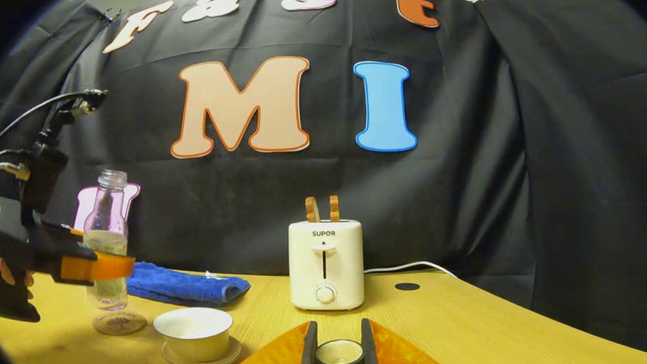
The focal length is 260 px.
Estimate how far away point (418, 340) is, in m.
0.299
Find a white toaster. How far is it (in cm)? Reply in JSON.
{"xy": [326, 243], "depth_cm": 42.6}
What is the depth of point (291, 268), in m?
0.448
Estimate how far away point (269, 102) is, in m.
0.646
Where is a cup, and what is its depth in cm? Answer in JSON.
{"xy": [193, 328], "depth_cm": 23.8}
